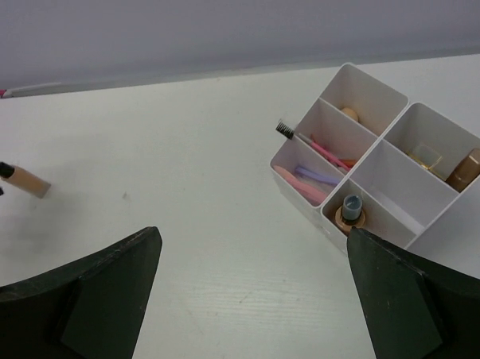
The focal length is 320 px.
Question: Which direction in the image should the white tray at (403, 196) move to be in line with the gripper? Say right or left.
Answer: left

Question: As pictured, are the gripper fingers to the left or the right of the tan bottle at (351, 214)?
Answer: left

